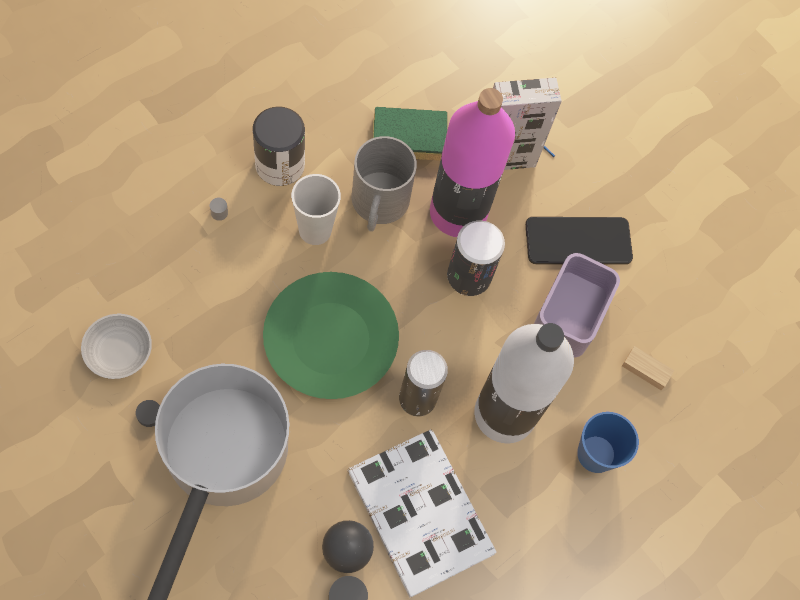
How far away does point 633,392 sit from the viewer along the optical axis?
62.59 inches

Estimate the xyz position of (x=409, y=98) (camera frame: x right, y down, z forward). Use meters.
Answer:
(0.015, -0.315, 1.745)

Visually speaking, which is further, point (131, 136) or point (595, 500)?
point (131, 136)

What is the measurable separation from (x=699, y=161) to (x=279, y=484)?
2.689ft

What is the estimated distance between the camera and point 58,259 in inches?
62.81

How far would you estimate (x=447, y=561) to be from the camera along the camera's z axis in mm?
1462

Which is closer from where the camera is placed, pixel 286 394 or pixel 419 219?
pixel 286 394

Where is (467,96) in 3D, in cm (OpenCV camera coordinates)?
(10.6, -32.0, 175.5)

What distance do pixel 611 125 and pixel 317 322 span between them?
1.870ft

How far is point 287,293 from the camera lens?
158.3 centimetres

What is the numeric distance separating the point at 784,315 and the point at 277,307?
747mm

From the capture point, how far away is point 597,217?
1683 millimetres

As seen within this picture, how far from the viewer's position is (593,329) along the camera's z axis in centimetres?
157.8

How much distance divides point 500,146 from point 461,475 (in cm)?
44.8

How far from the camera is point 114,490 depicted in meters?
1.48

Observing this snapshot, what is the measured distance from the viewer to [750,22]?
6.085ft
